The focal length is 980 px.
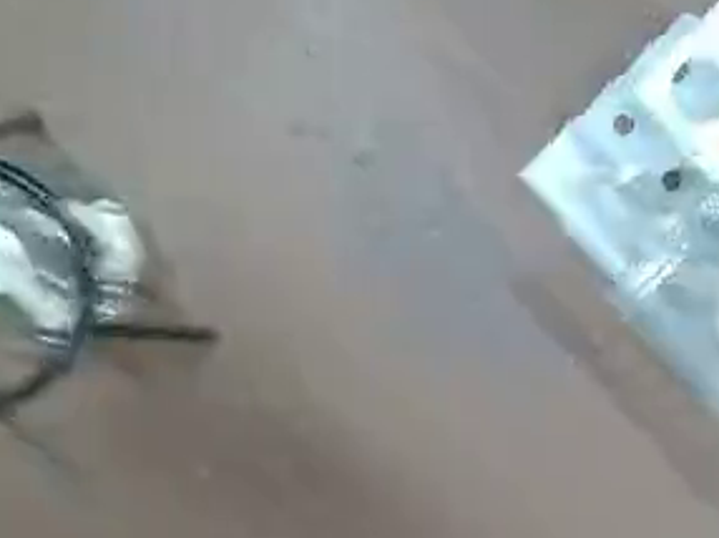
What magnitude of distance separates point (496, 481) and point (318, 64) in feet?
0.66

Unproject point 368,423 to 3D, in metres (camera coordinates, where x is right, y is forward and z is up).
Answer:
(0.005, 0.434, -0.070)

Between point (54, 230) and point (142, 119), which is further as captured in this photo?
point (142, 119)

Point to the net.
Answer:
(18, 265)

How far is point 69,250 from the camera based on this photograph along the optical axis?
0.31 m

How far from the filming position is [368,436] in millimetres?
434

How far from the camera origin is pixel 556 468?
436 millimetres

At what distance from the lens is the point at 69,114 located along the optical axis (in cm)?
42.8

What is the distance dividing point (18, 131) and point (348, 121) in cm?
13.7

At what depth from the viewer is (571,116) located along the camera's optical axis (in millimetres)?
432

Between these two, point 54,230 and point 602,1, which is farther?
point 602,1

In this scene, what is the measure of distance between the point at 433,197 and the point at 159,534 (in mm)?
193

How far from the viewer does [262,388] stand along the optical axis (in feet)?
1.42

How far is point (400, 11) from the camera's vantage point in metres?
0.43

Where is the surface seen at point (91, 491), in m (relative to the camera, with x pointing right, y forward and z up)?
(-0.117, 0.433, -0.099)

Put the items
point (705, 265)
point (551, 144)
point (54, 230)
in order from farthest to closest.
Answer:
point (551, 144)
point (705, 265)
point (54, 230)

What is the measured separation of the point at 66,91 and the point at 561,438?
0.858ft

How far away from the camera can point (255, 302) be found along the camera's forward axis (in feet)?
1.42
